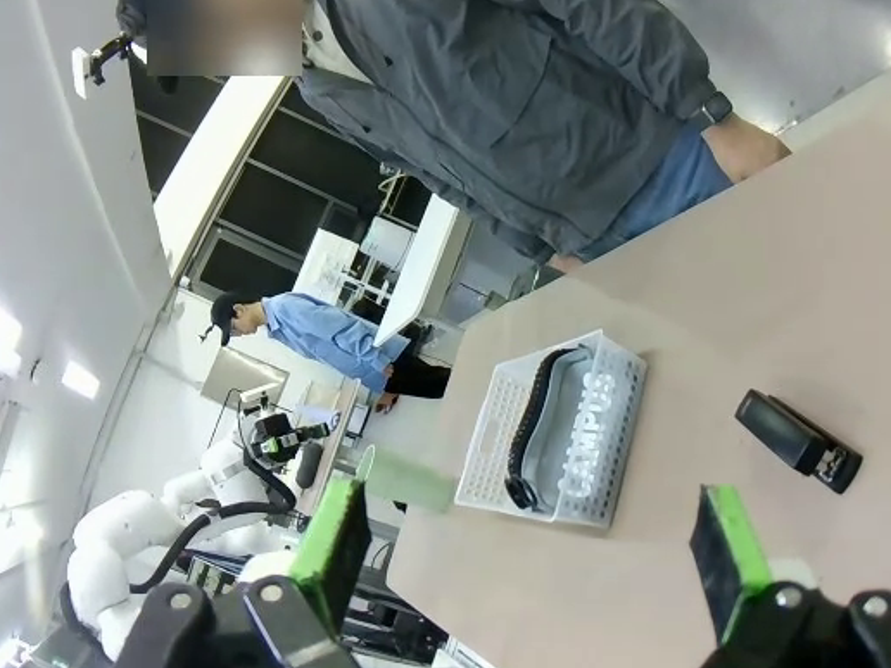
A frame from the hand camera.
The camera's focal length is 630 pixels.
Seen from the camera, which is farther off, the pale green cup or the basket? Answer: Looks like the pale green cup.
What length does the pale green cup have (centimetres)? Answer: Probably 16.8 cm.
